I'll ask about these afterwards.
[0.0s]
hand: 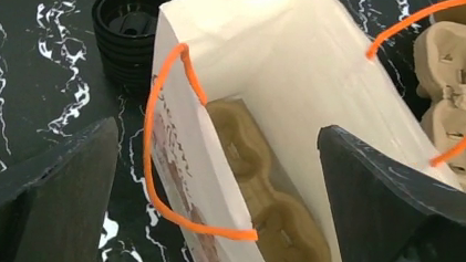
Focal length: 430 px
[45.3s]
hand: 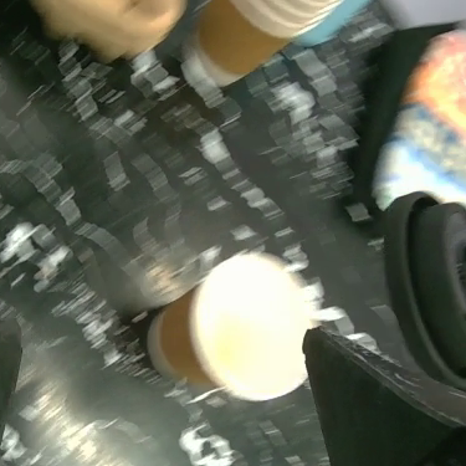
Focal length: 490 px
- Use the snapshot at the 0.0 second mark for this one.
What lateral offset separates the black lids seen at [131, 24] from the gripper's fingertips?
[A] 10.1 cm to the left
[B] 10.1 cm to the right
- A
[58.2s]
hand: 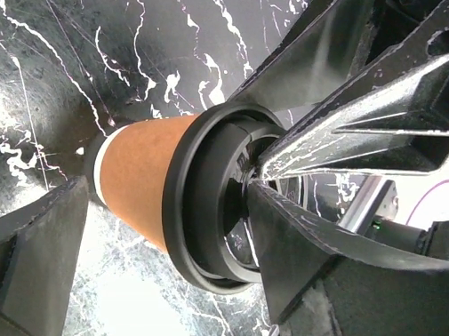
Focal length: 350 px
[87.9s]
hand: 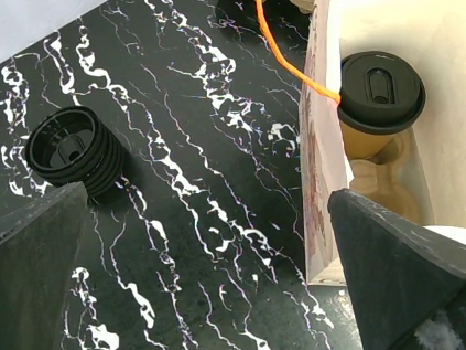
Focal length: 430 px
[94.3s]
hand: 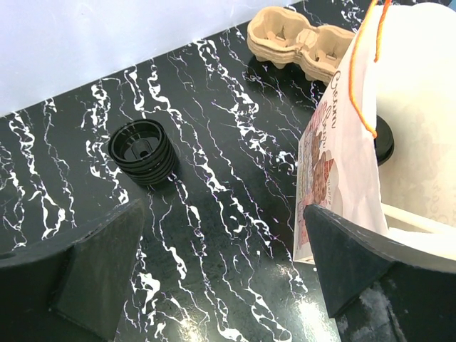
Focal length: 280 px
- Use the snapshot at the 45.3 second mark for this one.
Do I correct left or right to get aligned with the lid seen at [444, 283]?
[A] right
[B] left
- A
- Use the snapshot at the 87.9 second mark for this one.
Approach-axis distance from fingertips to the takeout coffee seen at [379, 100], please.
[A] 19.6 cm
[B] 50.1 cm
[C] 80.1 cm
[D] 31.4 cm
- A
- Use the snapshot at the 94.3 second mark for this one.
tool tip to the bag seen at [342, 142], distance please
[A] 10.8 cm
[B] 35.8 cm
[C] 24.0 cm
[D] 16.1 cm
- D
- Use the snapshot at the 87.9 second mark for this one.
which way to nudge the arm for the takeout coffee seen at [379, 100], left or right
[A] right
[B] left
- A
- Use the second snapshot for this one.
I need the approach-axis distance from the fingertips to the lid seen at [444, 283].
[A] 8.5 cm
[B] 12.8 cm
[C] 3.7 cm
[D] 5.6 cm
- C
